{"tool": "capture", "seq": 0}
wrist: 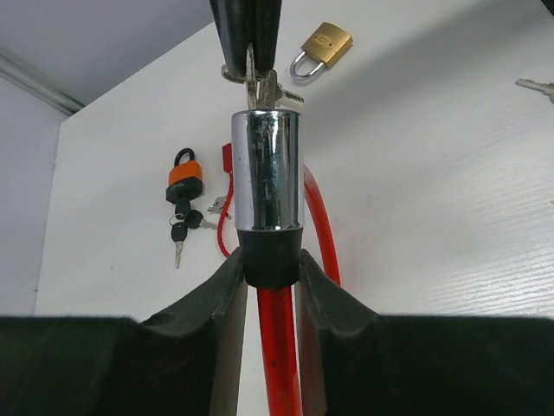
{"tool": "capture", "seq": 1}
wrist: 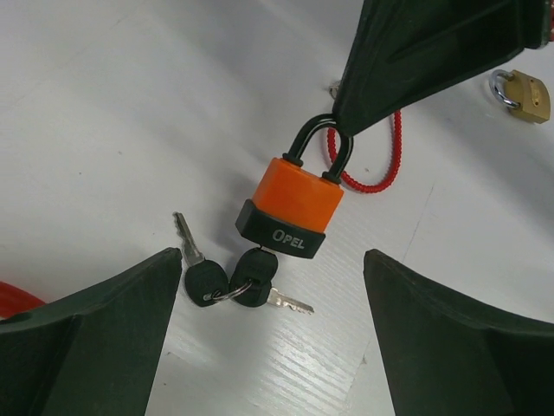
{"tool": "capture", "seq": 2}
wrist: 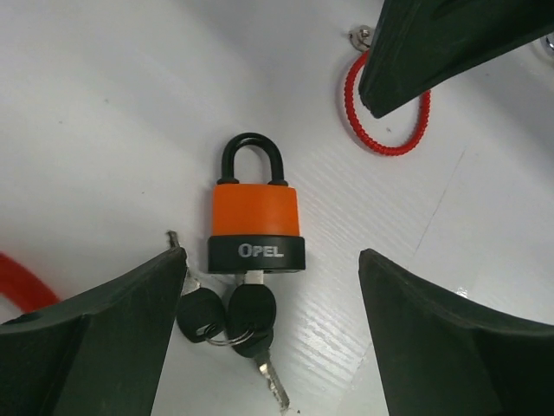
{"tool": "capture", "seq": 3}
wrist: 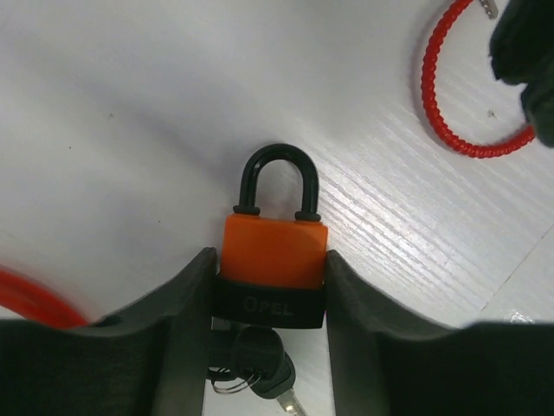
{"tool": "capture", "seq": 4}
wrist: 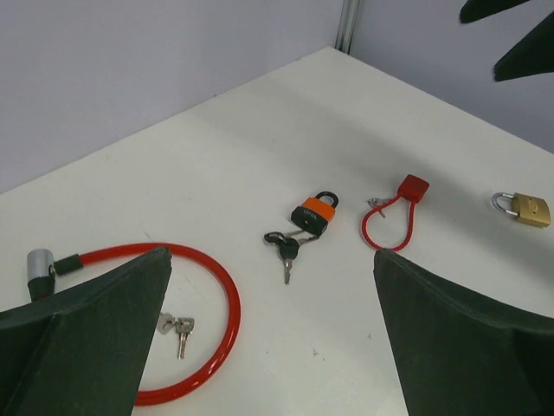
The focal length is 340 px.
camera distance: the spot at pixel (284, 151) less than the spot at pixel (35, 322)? No
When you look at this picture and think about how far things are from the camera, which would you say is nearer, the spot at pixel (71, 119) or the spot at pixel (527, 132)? spot at pixel (71, 119)
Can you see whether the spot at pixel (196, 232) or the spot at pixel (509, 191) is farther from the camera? spot at pixel (509, 191)
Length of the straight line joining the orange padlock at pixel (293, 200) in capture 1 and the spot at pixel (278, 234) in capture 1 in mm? 18
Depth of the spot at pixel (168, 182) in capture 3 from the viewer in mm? 144
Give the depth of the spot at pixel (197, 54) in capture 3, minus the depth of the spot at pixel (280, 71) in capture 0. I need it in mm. -272
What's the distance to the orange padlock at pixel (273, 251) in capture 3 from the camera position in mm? 129
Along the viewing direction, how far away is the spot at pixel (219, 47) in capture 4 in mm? 560
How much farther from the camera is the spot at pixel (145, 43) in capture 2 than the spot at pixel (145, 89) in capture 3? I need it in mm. 36
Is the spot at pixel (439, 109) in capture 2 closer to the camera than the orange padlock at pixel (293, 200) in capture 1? No
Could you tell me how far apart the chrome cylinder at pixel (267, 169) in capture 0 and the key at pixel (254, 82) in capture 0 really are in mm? 28
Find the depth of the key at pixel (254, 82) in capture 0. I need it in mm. 107
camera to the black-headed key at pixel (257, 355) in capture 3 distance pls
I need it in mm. 135
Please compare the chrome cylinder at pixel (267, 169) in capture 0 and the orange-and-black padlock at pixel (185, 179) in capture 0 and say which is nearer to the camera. chrome cylinder
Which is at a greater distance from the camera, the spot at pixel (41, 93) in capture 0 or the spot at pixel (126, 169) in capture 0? spot at pixel (41, 93) in capture 0
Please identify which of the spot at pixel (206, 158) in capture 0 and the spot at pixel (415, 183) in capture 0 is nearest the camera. spot at pixel (415, 183) in capture 0
